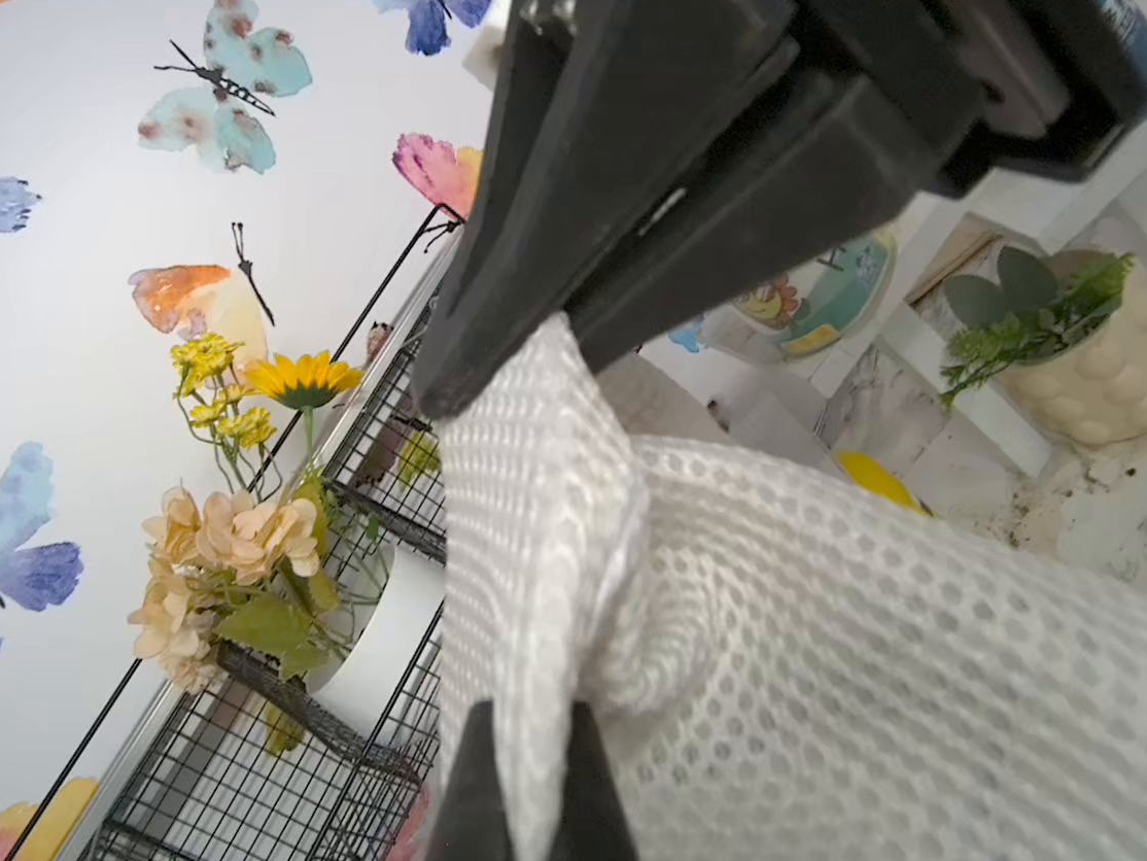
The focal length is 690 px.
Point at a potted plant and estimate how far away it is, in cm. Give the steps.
Position in the image: (1076, 332)
Edges: (1070, 437), (1081, 252)
Span in pixels = sqrt((1081 - 1070)^2 + (437 - 252)^2) = 185 px
Actual span: about 11.0 cm
Distance = focal length * actual span / span in pixels = 690 * 11.0 / 185 = 41.0 cm
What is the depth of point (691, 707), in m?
0.097
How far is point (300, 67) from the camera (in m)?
0.575
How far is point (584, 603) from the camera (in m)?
0.081
